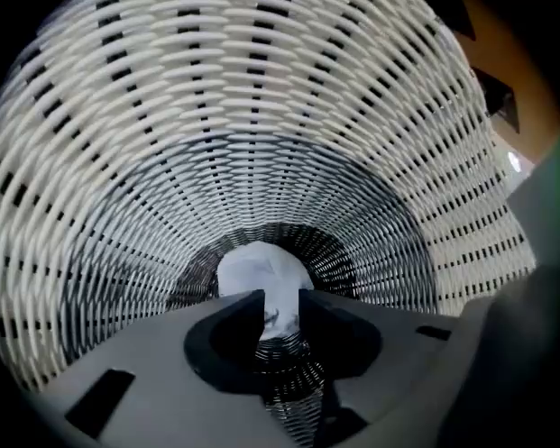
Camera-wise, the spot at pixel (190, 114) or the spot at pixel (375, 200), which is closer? spot at pixel (190, 114)
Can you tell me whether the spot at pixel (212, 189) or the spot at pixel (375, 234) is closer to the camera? spot at pixel (212, 189)
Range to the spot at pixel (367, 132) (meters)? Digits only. 0.095
